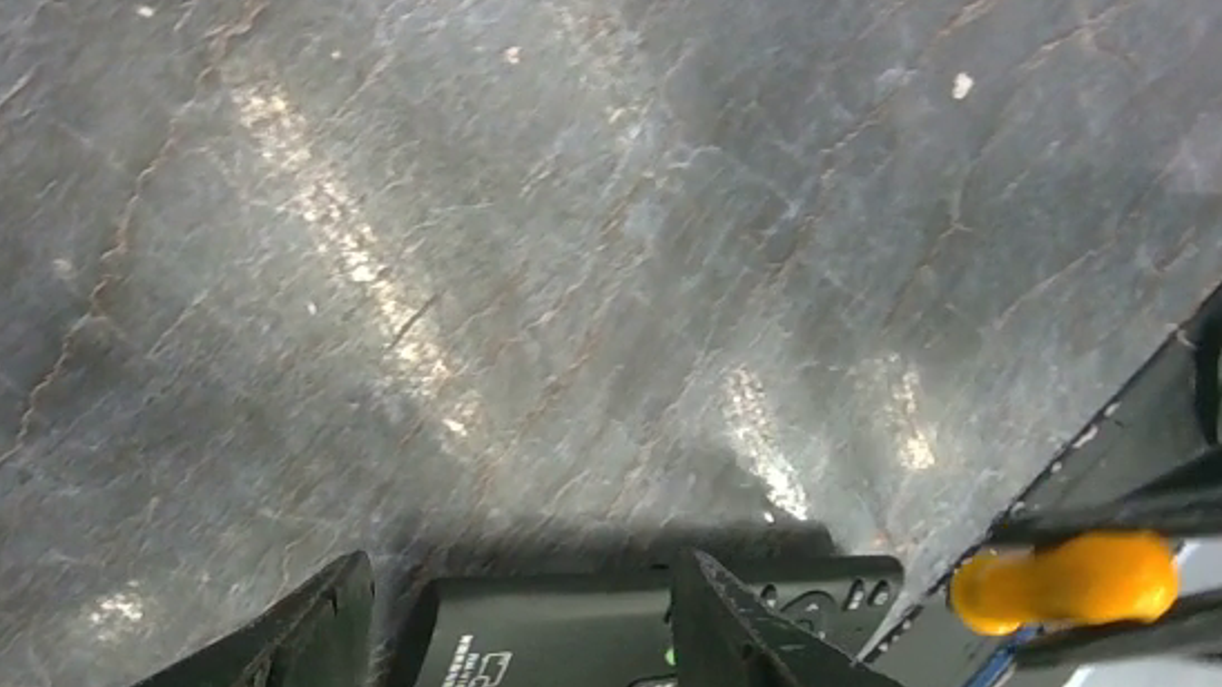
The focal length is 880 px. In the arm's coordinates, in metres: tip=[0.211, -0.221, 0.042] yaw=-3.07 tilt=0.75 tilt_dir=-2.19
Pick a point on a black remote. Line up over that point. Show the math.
Black remote: pixel (489, 645)
Where the gripper would land: (427, 506)
Error right in the image ~ 0.004 m
Error up in the image ~ -0.025 m
Image right, in the arm's axes = (cos(yaw), sin(yaw)) = (cos(-3.07), sin(-3.07)) = (-0.997, -0.072)
Image up, in the arm's axes = (-sin(yaw), cos(yaw)) = (0.072, -0.997)
Move = error right * image right + error up * image up = 0.004 * (-0.997, -0.072) + (-0.025) * (0.072, -0.997) = (-0.006, 0.025) m
Target = tip + move = (0.211, -0.221) + (-0.006, 0.025) = (0.205, -0.196) m
Distance to move = sqrt((-0.006)**2 + 0.025**2) = 0.026 m
Lined up to begin with (within 0.02 m)? 0.026 >= 0.02, so no
